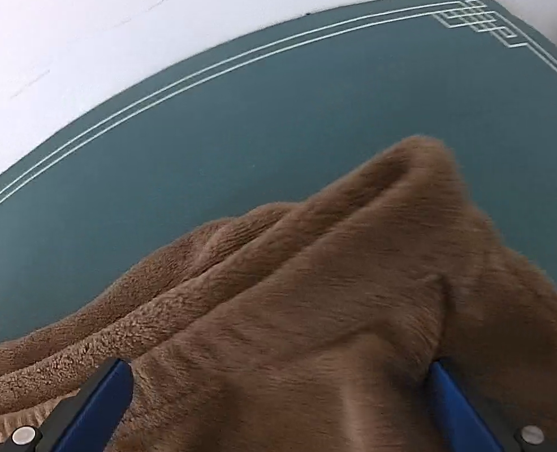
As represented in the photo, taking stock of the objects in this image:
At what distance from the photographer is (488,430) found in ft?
0.195

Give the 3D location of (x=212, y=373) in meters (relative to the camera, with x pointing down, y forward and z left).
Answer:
(0.051, 0.111, 0.023)

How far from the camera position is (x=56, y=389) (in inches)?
4.68

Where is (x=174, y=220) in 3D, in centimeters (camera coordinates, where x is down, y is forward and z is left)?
(-0.4, 18.7, 5.8)

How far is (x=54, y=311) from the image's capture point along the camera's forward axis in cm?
17.5

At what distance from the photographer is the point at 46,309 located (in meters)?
0.178

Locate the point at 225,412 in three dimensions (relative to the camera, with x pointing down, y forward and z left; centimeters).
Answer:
(6.5, 10.8, 1.9)

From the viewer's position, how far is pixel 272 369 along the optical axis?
10.9cm

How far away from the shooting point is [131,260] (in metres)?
0.180

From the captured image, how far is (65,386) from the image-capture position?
119 mm

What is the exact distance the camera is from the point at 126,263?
7.08 inches

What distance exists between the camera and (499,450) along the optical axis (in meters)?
0.052
